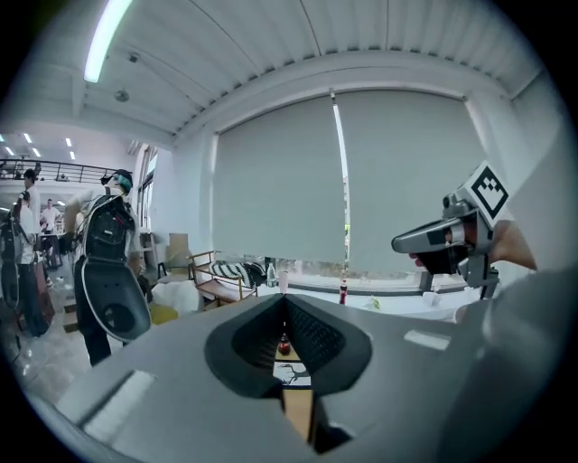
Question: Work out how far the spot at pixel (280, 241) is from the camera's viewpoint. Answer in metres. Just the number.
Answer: 1.446

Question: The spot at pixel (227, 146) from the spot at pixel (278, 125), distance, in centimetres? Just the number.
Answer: 85.9

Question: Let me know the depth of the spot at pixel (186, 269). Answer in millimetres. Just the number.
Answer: 1793

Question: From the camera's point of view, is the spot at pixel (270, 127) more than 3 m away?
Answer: no

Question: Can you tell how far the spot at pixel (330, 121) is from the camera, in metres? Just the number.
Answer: 1.185

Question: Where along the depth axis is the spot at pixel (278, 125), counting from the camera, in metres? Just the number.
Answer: 1.414

